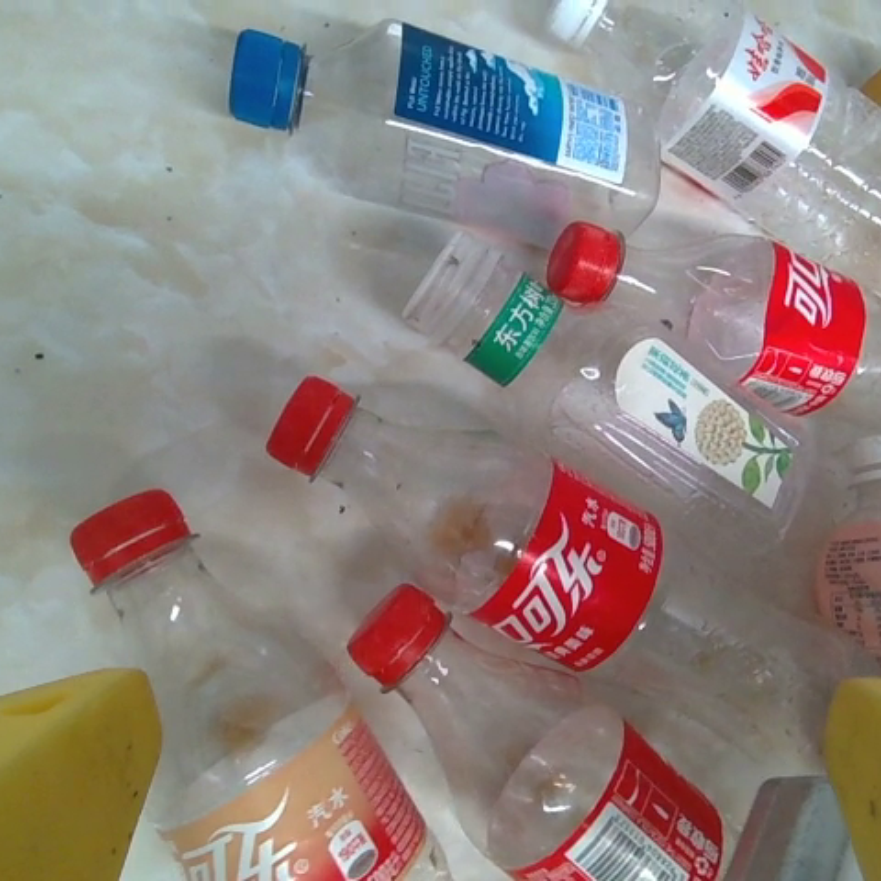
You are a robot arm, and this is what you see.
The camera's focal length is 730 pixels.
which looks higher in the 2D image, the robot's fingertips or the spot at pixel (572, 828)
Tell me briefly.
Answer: The robot's fingertips are higher in the 2D image.
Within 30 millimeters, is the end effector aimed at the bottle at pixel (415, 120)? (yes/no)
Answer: No
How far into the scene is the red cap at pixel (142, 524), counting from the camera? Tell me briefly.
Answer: Around 203 millimeters.
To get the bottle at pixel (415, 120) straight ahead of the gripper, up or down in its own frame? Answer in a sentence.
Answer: To aim directly at the bottle at pixel (415, 120), the end effector must shift, in its own frame, up.
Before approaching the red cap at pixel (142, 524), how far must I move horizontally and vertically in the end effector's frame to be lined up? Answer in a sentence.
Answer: Go 99 millimeters to the left and 37 millimeters down.
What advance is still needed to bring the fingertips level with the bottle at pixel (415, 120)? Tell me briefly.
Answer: 201 millimeters in the pointing direction.
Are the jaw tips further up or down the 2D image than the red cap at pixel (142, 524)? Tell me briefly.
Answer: In the 2D image, the jaw tips appear further down.
